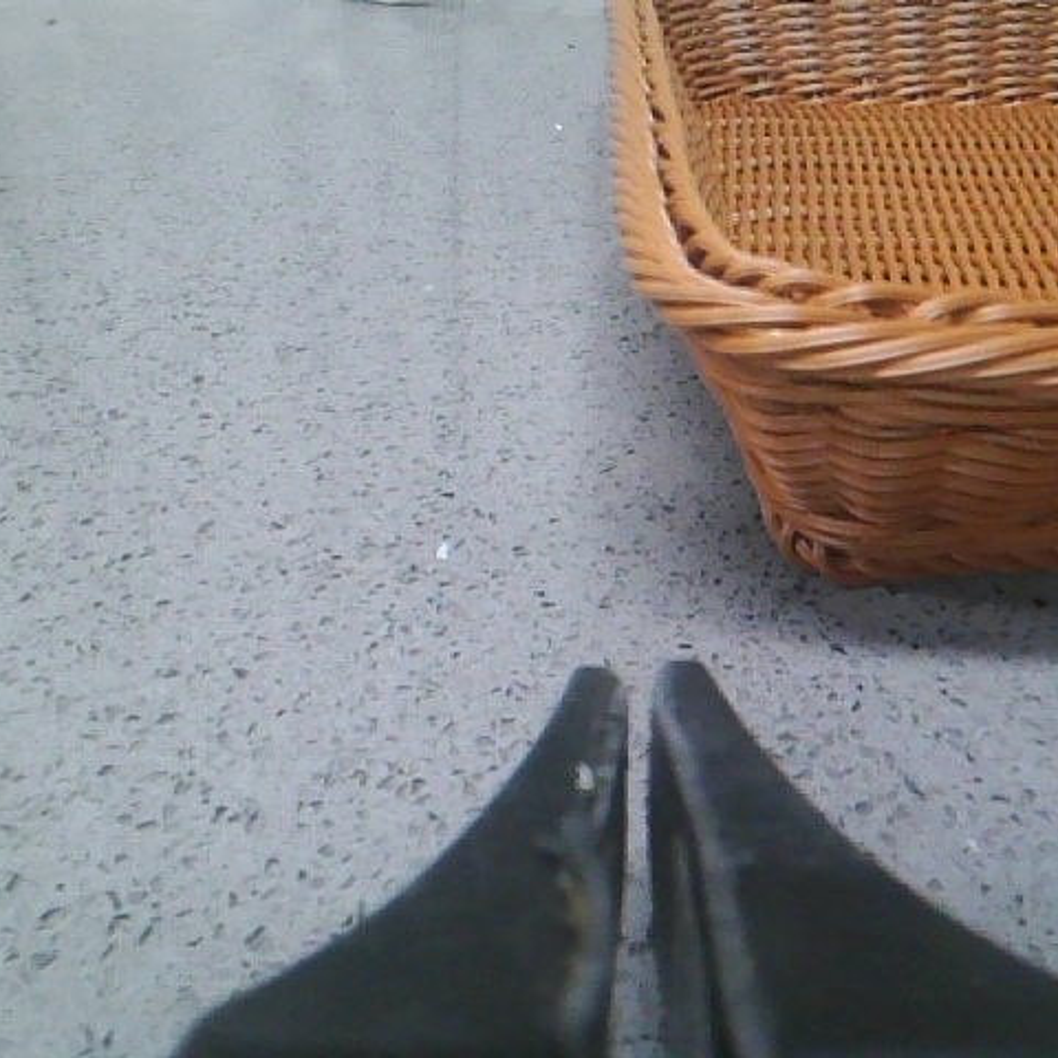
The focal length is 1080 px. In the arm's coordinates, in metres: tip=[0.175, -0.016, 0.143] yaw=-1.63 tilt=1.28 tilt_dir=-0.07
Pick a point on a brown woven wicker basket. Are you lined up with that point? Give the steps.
Brown woven wicker basket: pixel (990, 258)
Going straight down, the gripper lands at: (606, 983)
Offset right in the picture ~ 0.105 m
Offset up in the picture ~ 0.217 m
Picture right, in the arm's axes = (cos(yaw), sin(yaw)) = (cos(-1.63), sin(-1.63)) = (-0.059, -0.998)
Picture up, in the arm's axes = (-sin(yaw), cos(yaw)) = (0.998, -0.059)
Move = offset right * picture right + offset up * picture up = 0.105 * (-0.059, -0.998) + 0.217 * (0.998, -0.059) = (0.210, -0.118) m
Target = tip + move = (0.175, -0.016) + (0.210, -0.118) = (0.385, -0.134) m
Length of the move = sqrt(0.210**2 + (-0.118)**2) = 0.241 m
Lined up (within 0.02 m)? 0.241 >= 0.02, so no
